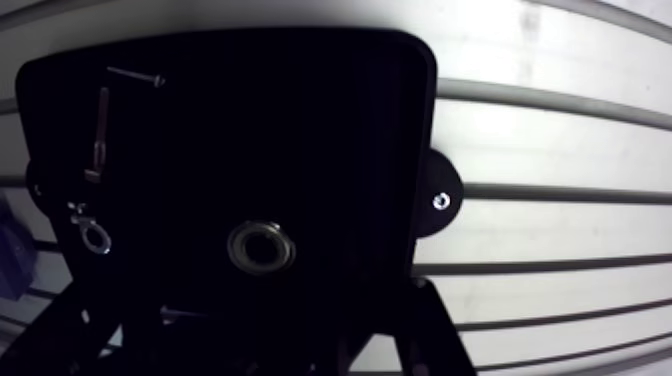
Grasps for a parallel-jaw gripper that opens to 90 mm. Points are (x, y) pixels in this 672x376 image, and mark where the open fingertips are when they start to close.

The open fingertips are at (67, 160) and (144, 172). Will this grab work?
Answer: Yes

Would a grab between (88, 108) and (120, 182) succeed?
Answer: No

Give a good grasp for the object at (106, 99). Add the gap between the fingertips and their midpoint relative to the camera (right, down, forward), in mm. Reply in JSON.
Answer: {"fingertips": [[72, 137], [138, 156]], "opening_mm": 41, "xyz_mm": [-112, -26, 163]}

